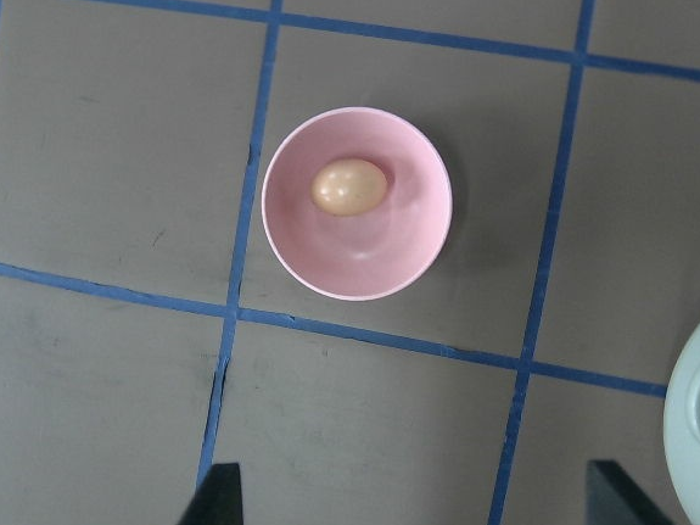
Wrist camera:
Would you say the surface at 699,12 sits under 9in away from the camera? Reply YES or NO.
NO
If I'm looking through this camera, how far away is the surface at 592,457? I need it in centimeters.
around 43.5cm
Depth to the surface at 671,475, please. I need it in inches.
around 15.7in
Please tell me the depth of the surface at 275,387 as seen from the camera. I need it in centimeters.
around 46.5cm
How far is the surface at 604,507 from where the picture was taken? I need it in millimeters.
around 131mm
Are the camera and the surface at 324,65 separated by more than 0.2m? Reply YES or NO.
YES
